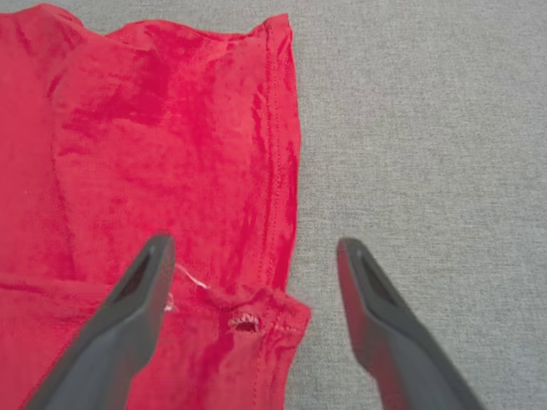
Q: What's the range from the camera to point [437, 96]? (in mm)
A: Approx. 241 mm.
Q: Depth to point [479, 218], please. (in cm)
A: Approx. 20.6 cm.
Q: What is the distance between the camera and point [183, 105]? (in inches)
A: Approx. 8.7 in.
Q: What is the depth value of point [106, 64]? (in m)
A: Approx. 0.222 m.
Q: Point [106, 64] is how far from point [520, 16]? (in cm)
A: Approx. 26.8 cm.
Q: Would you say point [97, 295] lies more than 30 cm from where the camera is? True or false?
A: False.
